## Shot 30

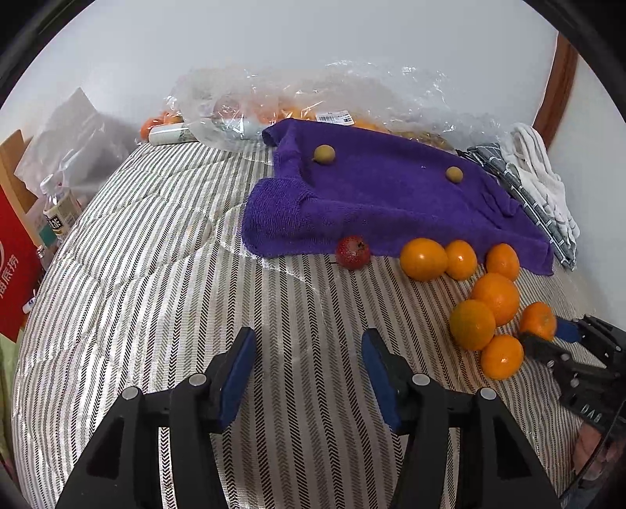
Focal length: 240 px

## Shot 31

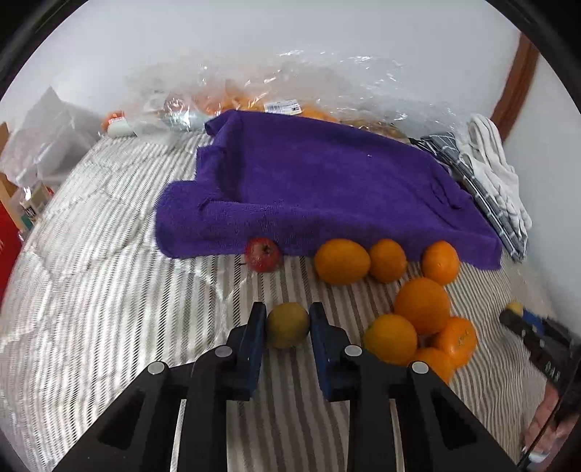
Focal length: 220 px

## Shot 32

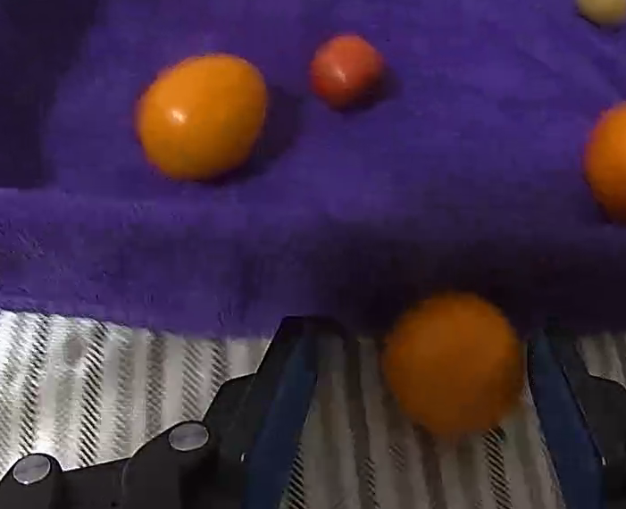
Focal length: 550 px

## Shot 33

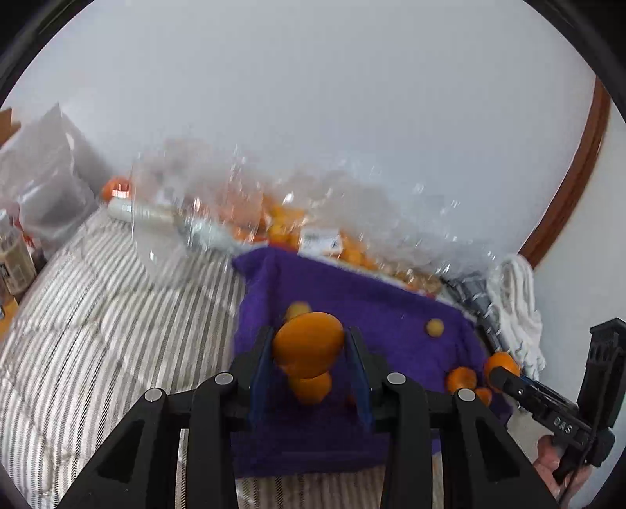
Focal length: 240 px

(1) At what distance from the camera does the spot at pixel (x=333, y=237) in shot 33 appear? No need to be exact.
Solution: 34 cm
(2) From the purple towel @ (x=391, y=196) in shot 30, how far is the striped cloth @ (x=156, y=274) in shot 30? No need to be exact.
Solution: 23 cm
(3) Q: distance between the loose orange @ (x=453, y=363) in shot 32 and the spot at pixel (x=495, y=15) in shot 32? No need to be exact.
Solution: 18 cm
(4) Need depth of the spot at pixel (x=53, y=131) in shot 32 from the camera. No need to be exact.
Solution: 16 cm
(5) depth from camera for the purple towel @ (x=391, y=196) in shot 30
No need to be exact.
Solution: 24 cm
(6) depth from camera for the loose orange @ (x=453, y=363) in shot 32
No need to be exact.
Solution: 11 cm
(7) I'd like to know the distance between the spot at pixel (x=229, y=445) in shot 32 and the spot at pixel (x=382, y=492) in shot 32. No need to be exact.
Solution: 5 cm
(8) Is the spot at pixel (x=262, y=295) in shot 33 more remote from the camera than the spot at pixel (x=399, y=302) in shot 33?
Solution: No
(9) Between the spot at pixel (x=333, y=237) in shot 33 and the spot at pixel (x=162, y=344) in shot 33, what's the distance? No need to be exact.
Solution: 26 cm
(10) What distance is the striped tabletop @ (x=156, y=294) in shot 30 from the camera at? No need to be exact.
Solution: 13 cm
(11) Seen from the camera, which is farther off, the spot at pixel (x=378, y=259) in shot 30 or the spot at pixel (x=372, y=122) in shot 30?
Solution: The spot at pixel (x=372, y=122) in shot 30
